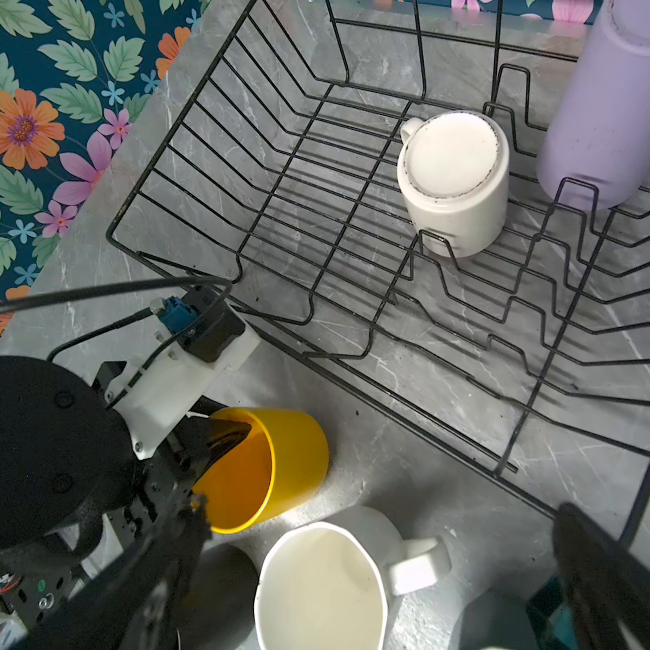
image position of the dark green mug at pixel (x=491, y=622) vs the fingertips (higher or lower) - lower
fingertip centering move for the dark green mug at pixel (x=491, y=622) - 7.1 centimetres to the right; 16.0 centimetres down
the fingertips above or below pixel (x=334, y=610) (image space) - above
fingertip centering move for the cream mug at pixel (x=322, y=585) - 3.6 centimetres to the left; 20.9 centimetres down
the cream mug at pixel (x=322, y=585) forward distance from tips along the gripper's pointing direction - 9.8 centimetres
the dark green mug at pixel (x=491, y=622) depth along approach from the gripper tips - 5.2 centimetres
